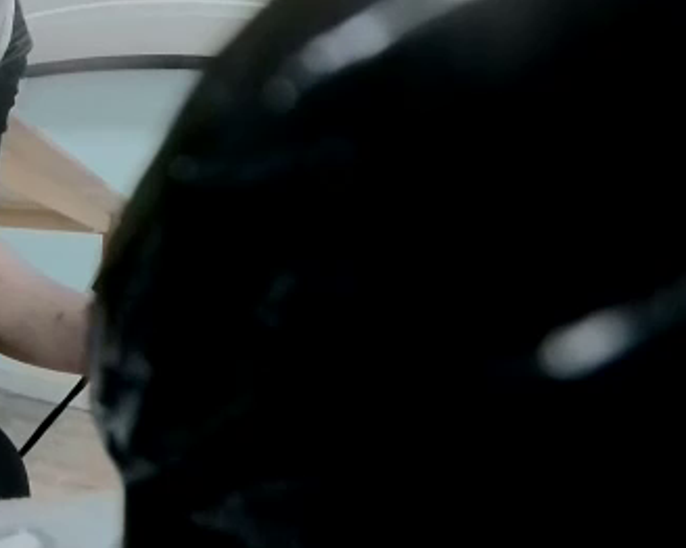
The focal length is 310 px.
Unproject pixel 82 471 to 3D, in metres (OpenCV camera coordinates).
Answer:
(-0.650, 0.492, 0.555)

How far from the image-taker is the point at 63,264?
50.71 inches

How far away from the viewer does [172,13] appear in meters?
1.220

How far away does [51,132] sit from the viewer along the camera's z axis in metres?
1.343

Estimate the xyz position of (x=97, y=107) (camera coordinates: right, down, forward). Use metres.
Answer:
(-1.403, -0.993, 1.420)

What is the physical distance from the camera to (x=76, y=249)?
1.313m

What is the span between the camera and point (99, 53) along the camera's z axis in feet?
4.514

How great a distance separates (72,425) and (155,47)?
6.332ft

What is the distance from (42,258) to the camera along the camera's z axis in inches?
49.70

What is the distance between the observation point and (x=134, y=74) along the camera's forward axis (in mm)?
1485

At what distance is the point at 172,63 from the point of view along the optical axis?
1.507m

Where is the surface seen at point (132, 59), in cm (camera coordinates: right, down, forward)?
(-121.8, -129.7, 145.0)

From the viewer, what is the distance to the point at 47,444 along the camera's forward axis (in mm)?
609
